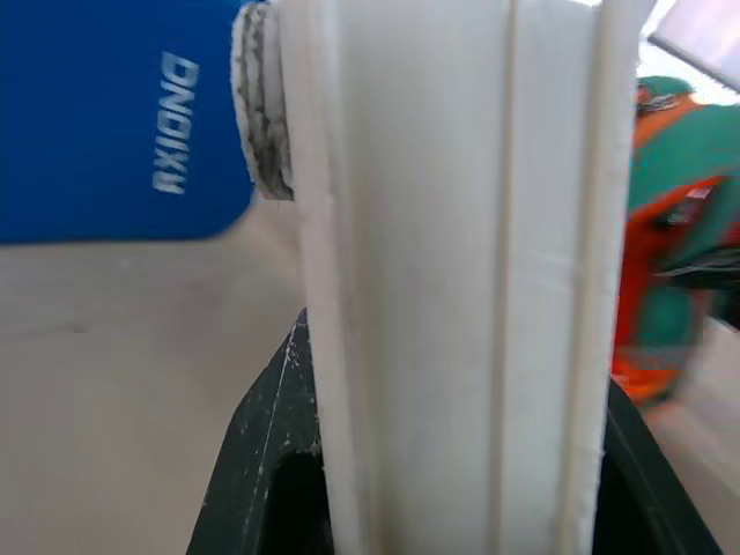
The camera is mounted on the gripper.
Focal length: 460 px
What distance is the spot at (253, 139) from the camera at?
2.4 inches
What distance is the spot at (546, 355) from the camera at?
2.2 inches
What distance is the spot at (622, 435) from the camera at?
2.6 inches
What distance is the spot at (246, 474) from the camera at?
2.3 inches
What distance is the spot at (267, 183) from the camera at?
2.5 inches
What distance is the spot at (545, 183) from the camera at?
2.1 inches
